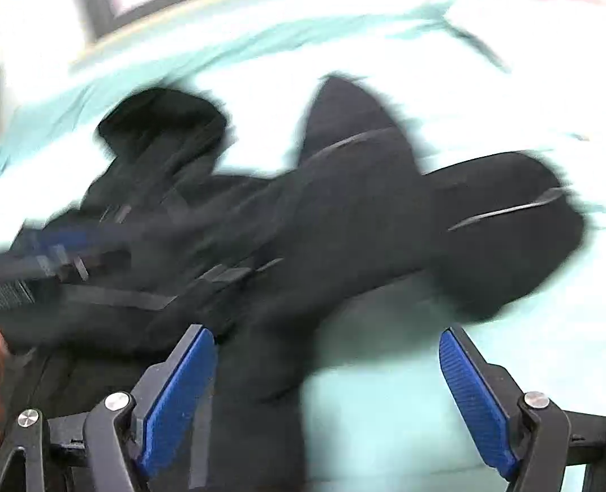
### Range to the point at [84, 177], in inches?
24.2 inches

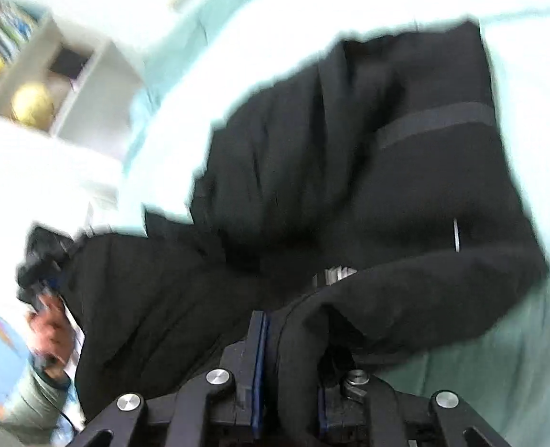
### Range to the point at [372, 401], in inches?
2.6 inches

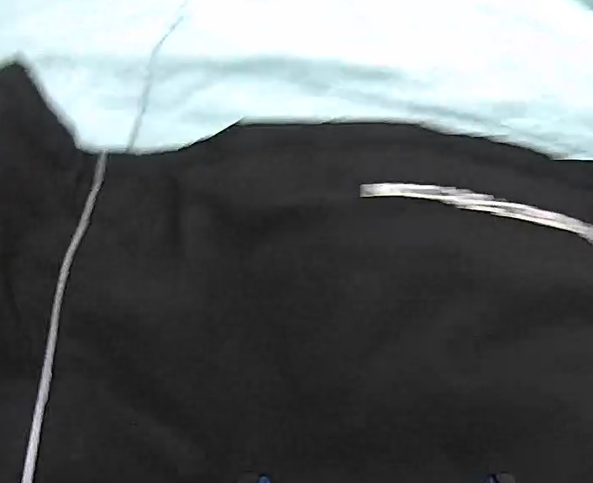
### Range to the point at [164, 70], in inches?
15.5 inches

